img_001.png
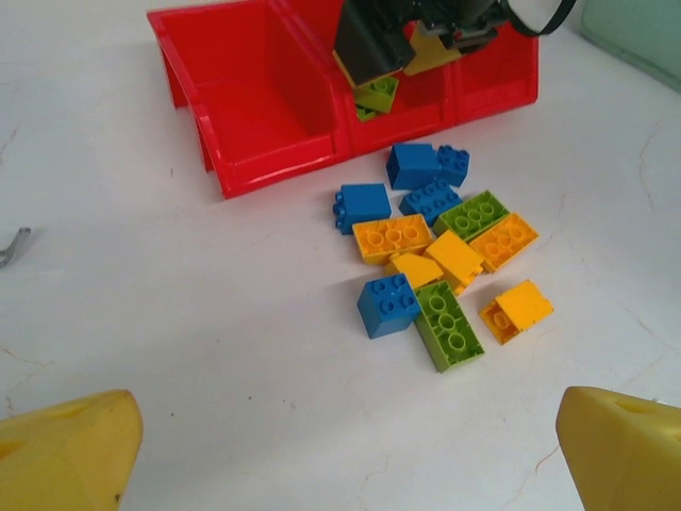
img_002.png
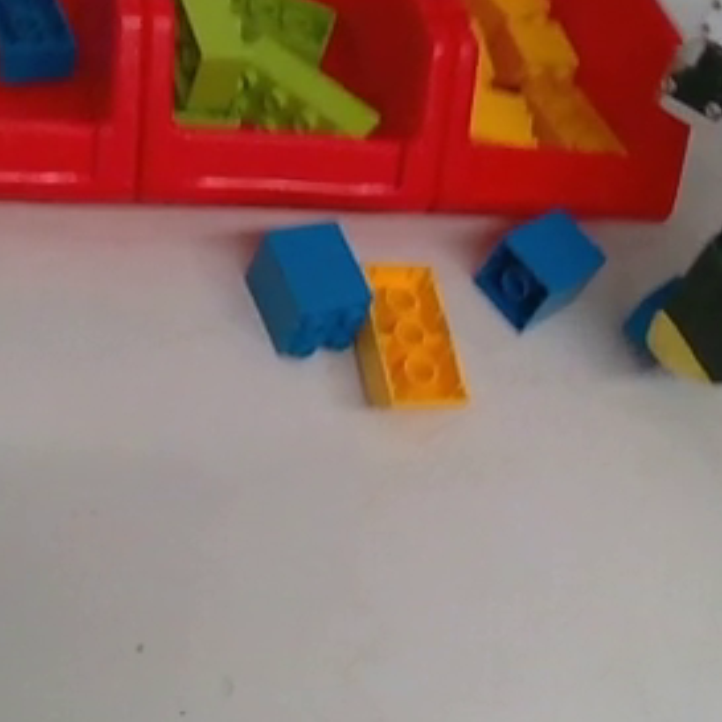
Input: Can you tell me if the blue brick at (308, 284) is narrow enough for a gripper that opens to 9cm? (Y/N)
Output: Y
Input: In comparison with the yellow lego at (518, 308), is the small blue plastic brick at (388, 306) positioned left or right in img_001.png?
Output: left
